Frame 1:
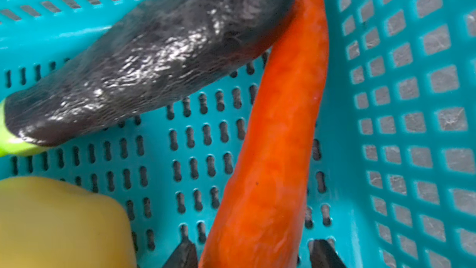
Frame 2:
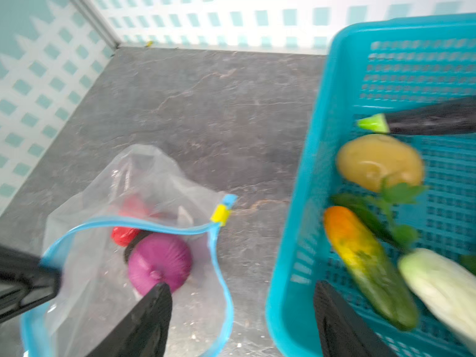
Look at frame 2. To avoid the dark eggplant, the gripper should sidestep left.
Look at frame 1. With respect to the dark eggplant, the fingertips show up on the right side of the frame.
